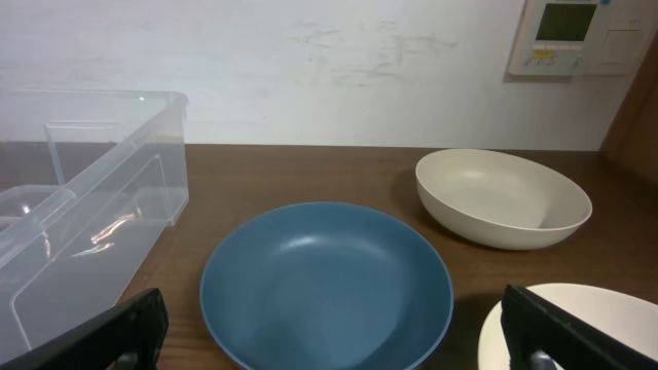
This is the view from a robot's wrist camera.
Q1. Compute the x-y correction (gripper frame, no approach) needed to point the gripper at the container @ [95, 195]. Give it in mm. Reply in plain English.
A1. You'd move 174 mm left and 40 mm down.

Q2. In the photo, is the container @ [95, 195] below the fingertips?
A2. No.

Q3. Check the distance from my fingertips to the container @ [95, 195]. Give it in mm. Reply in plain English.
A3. I'd put it at 233 mm.

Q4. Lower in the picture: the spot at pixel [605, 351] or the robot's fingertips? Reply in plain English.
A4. The spot at pixel [605, 351] is lower in the picture.

